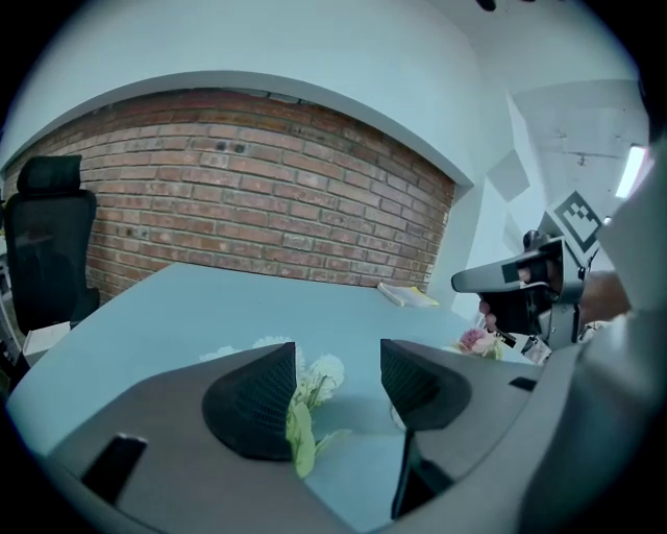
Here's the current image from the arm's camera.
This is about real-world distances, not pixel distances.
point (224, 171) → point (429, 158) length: 84.8 centimeters.
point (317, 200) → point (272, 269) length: 31.4 centimeters.
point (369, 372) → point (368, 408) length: 7.2 centimeters.
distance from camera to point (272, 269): 58.4 centimeters.
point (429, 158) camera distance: 57.8 centimeters.
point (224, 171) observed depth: 43.5 centimeters.
